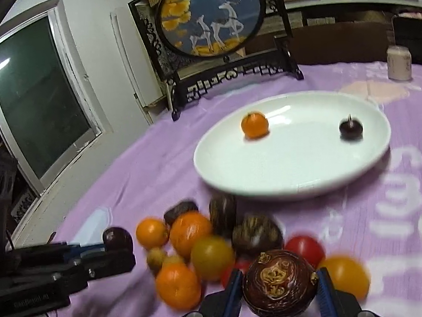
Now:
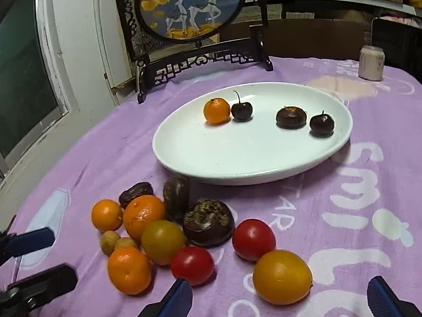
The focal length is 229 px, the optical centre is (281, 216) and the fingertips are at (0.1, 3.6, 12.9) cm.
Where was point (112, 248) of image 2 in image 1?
[160, 265]
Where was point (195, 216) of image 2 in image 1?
[243, 232]
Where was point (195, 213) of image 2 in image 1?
[243, 229]
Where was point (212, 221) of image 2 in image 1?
[261, 236]
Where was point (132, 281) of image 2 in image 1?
[182, 297]
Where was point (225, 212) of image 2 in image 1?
[273, 227]
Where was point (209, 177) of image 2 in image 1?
[254, 191]
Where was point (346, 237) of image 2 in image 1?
[393, 244]
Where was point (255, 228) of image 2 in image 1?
[305, 240]
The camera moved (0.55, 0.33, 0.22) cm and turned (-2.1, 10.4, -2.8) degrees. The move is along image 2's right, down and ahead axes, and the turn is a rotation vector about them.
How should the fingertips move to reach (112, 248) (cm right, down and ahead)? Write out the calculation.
Same point in image 1: (160, 265)
Lens distortion: too large to triangulate
Depth: about 16.8 cm
Right of the camera: about -15.6 cm
Down from the camera: about 2.9 cm
From the fingertips = (right, down, depth) - fingertips = (-15.6, 2.9, 16.8) - (0.1, 3.6, 12.9) = (-15.7, -0.7, 3.9) cm
Would closing now pinch that exact spot? no
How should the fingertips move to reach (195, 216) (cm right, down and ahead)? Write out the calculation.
Same point in image 1: (243, 232)
Lens distortion: small
With the camera's turn undone = (243, 232) rotated by (2.1, -10.4, 2.8) degrees = (198, 221)
Shift in y = 221 - 216 = 5 px, too small to triangulate
Depth: about 17.7 cm
Right of the camera: about -7.0 cm
Down from the camera: about 0.0 cm
From the fingertips = (right, down, depth) - fingertips = (-7.0, 0.0, 17.7) - (0.1, 3.6, 12.9) = (-7.1, -3.6, 4.8) cm
Would closing now pinch that exact spot? no
